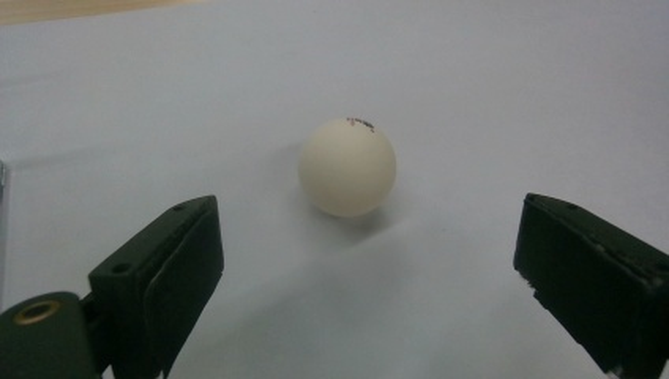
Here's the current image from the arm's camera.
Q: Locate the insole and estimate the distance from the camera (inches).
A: no insole in view
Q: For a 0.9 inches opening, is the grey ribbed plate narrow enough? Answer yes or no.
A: no grey ribbed plate visible
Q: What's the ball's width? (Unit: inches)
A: 1.5
